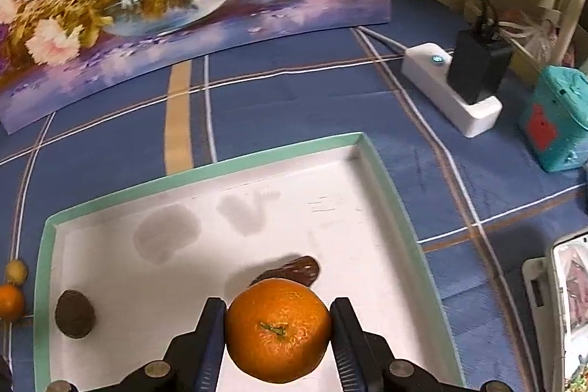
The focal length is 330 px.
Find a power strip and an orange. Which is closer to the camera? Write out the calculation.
Power strip: pixel (425, 63), depth ≈ 29.1 cm
Orange: pixel (277, 324), depth ≈ 9.9 cm
Depths: 9.9 < 29.1
Closer to the camera: orange
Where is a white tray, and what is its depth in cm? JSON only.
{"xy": [148, 251], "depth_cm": 25.7}
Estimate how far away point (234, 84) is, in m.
0.337
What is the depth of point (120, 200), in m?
0.262
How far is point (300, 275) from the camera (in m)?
0.212
